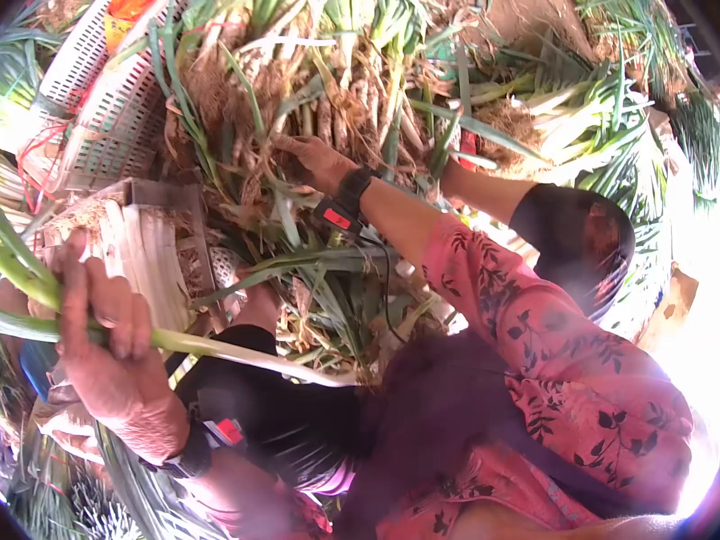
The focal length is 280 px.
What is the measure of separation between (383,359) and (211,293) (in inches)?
14.45

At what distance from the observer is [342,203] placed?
37.2cm

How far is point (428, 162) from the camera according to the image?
0.559 metres

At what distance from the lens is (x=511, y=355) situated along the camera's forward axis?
0.221m

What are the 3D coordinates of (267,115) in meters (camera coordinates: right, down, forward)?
(-0.165, -0.278, 0.419)

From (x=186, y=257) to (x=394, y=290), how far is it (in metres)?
0.534

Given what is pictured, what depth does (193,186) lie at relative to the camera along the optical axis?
432 millimetres

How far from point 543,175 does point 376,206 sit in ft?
1.766

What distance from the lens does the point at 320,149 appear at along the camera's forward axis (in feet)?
1.171

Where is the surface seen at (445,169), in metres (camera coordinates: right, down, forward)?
(0.186, -0.215, 0.548)

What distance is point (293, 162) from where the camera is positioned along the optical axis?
0.409 metres

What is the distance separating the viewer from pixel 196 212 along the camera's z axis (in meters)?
0.435

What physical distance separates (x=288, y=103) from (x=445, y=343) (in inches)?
18.79

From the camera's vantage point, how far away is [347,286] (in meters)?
0.588

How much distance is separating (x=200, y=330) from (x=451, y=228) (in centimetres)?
43.0

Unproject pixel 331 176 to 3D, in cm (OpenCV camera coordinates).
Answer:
(-4.0, -13.1, 37.1)

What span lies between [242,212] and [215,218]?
108mm

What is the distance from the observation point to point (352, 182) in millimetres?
353
